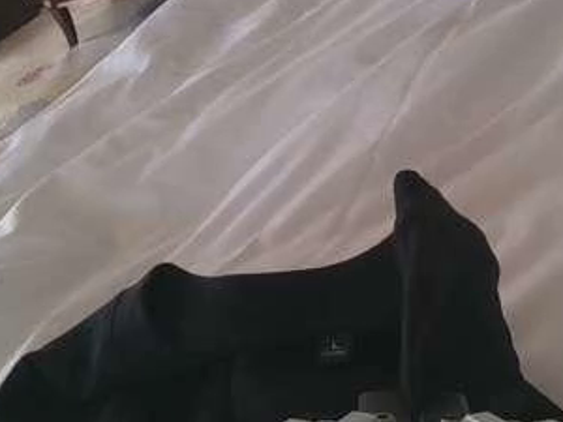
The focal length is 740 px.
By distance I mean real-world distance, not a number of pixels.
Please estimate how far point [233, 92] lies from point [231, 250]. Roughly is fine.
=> 232 millimetres
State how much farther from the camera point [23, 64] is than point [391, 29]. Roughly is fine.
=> 3437 millimetres
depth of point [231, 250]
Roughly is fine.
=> 461 millimetres
